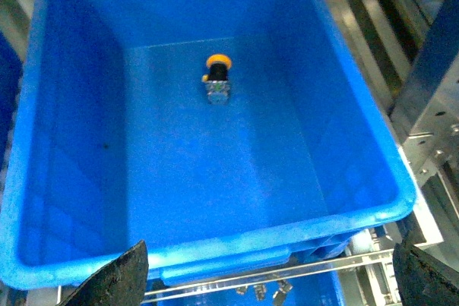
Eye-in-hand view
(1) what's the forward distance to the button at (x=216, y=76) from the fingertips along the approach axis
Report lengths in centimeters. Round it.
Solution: around 43 cm
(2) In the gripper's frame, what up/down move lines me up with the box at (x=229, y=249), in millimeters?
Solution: 87 mm down
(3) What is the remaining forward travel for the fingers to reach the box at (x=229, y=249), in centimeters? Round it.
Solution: around 10 cm
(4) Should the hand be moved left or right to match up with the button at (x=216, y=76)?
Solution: left
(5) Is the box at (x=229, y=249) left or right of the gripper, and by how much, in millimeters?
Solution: 19 mm left
